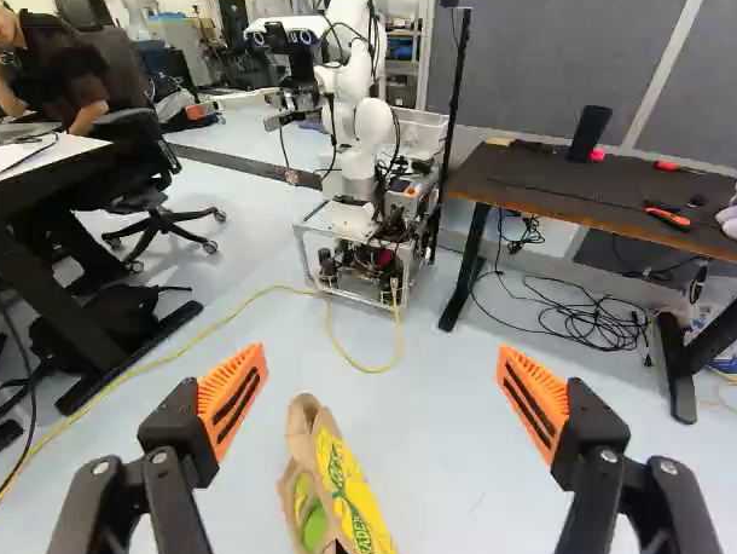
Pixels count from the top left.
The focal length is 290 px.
### How much distance lies between the point at 410,463 and the worktop @ 552,188, point to point in m? Return JSON.
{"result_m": 0.94}

